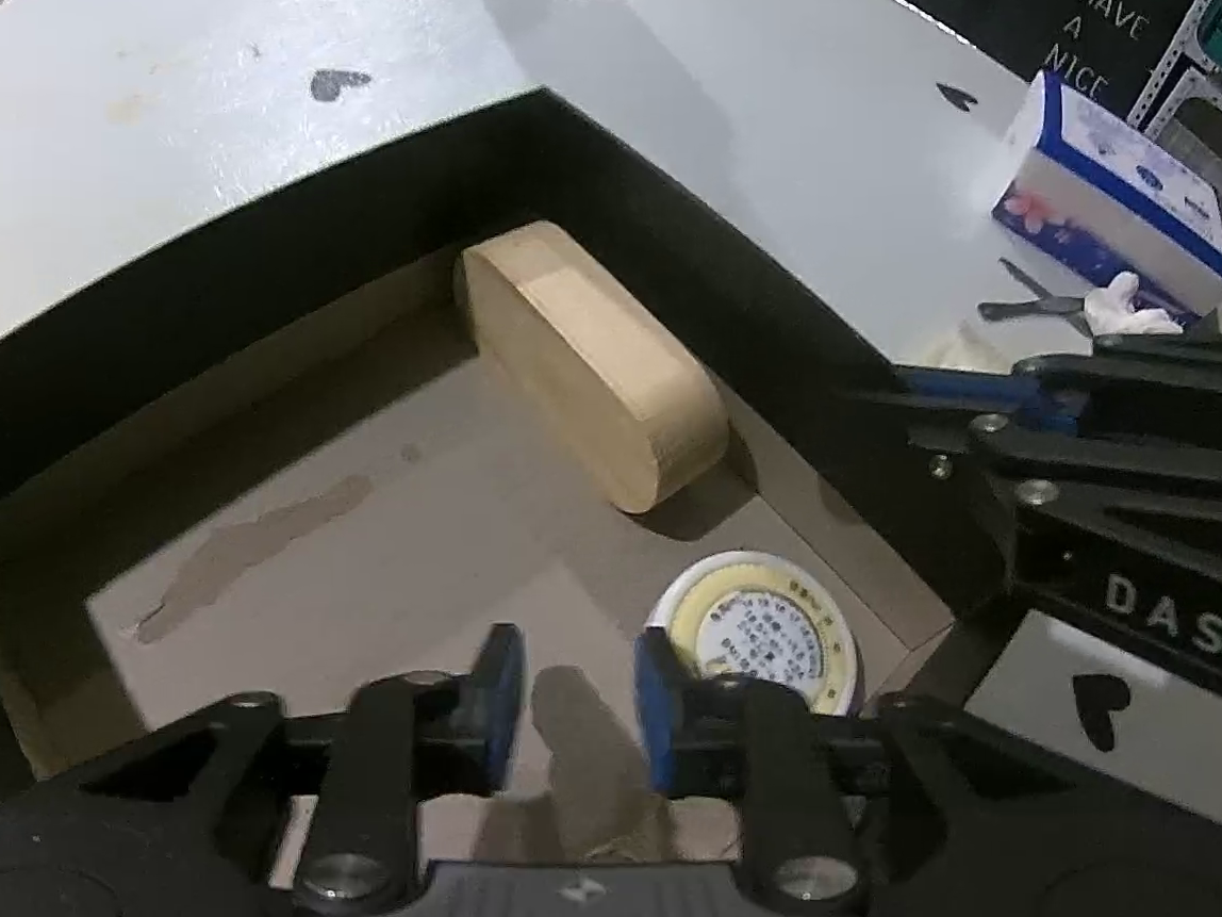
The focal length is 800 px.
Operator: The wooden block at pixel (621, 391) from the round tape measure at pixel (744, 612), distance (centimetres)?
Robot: About 5.9 centimetres, straight-line.
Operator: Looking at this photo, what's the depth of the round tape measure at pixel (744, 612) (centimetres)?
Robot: Around 18.2 centimetres.
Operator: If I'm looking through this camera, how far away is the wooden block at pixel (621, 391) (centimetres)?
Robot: It's 18.1 centimetres away.
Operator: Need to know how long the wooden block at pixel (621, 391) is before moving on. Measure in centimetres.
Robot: I make the wooden block at pixel (621, 391) about 8.1 centimetres.
